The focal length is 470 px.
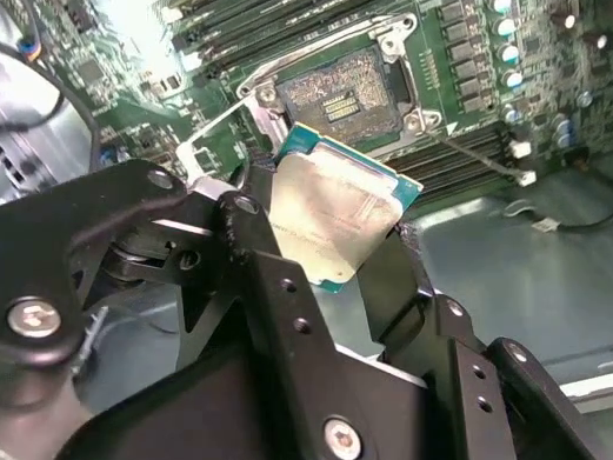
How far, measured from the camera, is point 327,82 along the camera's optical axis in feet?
0.843

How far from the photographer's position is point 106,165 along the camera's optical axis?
0.946 ft

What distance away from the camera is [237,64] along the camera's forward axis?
25.2 cm

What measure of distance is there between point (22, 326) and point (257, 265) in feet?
0.133

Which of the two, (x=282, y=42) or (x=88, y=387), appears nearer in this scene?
(x=282, y=42)

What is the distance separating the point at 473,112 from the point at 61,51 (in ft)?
0.762

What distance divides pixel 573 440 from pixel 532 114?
0.743 feet

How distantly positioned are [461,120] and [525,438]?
0.695 ft

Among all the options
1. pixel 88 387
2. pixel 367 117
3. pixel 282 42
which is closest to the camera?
pixel 282 42

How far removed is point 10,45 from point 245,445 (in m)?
0.289

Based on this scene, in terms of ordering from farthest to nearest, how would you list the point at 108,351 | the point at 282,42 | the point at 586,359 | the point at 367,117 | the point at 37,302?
1. the point at 108,351
2. the point at 367,117
3. the point at 282,42
4. the point at 586,359
5. the point at 37,302

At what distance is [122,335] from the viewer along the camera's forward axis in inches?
13.39

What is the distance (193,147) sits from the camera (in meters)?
0.282

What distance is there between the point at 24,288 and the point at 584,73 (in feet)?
0.953

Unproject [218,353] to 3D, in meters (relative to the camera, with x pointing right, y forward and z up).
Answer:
(-0.014, 0.075, -0.020)

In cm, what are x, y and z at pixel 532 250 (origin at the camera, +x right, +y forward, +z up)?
(12.4, 25.8, -1.1)

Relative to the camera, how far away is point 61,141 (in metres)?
0.295

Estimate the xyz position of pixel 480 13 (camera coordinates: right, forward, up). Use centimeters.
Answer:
(8.9, 24.2, 11.1)

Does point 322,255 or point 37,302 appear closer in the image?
point 37,302

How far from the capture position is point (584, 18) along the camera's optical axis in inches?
9.59

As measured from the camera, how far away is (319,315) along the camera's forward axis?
83 millimetres

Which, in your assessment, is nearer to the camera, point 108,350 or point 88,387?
point 88,387

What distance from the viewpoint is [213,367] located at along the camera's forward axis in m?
0.070
